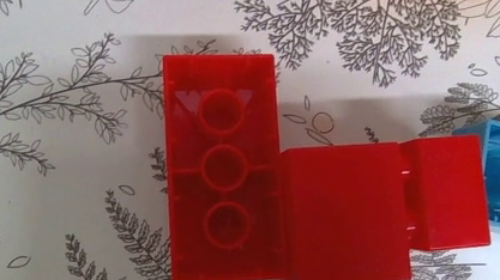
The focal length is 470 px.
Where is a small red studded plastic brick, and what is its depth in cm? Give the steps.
Position in the image: (222, 125)
Edges: (168, 171), (277, 166)
Span in the image = sqrt((277 - 168)^2 + (171 - 166)^2) = 109 px
Real span ≈ 3.0 cm
Distance = focal length * real span / span in the image = 470 * 3.0 / 109 = 12.9 cm
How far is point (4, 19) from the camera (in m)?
0.146
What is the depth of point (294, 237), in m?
0.123
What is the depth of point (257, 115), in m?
0.134
